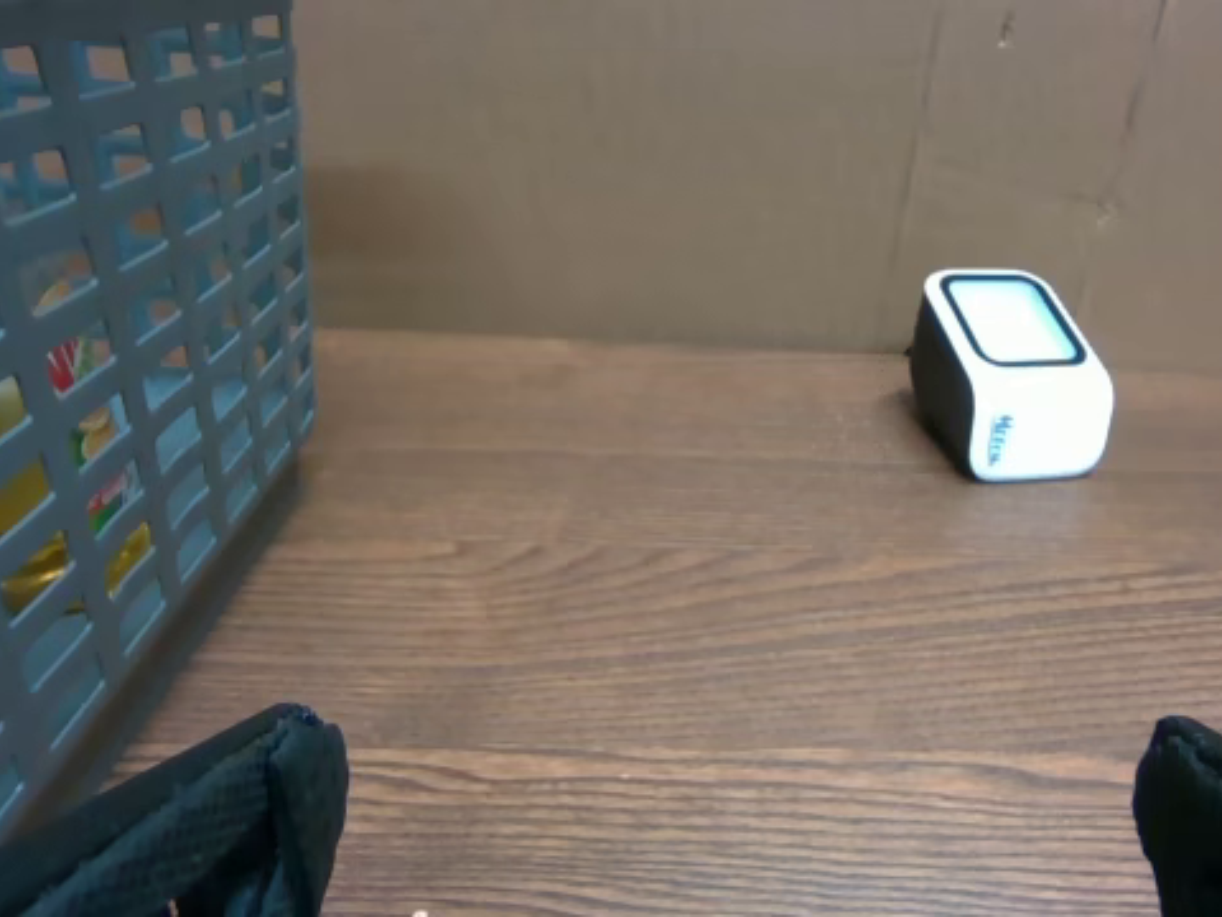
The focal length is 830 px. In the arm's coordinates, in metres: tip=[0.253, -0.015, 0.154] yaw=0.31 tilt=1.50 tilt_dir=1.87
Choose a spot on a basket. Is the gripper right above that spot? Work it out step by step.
Basket: pixel (110, 227)
Where the gripper would land: below the picture
Error right in the picture ≈ -0.167 m
Error up in the picture ≈ 0.156 m
Picture right, in the arm's axes = (cos(yaw), sin(yaw)) = (cos(0.31), sin(0.31)) = (0.952, 0.305)
Picture up, in the arm's axes = (-sin(yaw), cos(yaw)) = (-0.305, 0.952)
Move = error right · picture right + error up · picture up = -0.167 · (0.952, 0.305) + 0.156 · (-0.305, 0.952) = (-0.207, 0.098) m
Goal = tip + move = (0.253, -0.015) + (-0.207, 0.098) = (0.046, 0.083) m
Length of the move = √((-0.207)² + 0.098²) = 0.229 m
Lined up (within 0.02 m)? 0.229 ≥ 0.02, so no
